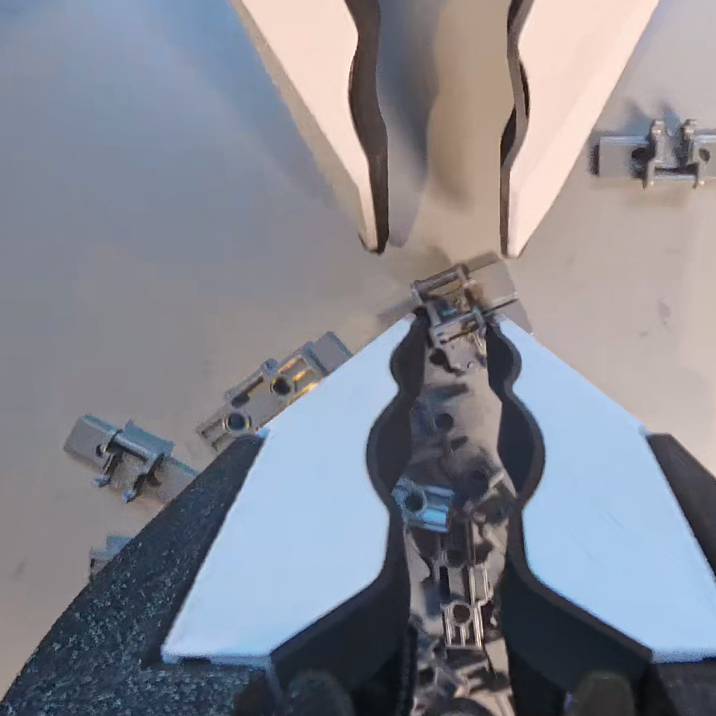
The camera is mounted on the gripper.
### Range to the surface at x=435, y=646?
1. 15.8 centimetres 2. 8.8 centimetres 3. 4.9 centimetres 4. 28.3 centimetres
1

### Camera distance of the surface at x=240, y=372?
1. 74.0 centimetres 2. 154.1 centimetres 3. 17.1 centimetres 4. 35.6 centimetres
3

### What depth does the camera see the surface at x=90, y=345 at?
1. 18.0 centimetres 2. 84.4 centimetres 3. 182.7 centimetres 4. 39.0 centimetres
1

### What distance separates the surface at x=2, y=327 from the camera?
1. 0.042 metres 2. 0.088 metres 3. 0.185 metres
3

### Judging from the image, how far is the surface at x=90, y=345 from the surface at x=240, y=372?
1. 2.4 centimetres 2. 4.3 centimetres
2

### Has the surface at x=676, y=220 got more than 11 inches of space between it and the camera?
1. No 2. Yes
1

